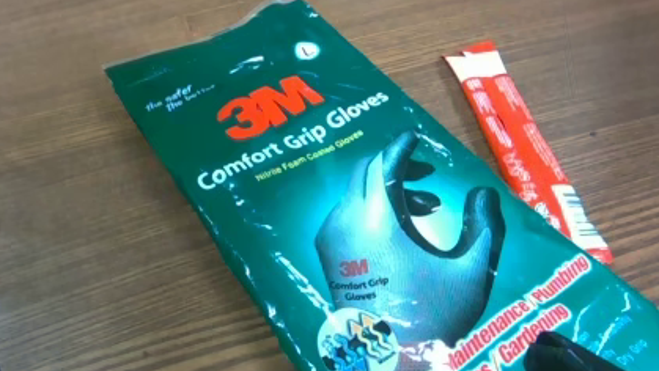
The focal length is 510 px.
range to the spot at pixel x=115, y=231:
9.5 inches
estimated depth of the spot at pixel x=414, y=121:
10.9 inches
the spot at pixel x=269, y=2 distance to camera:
13.5 inches
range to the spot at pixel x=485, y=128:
11.5 inches
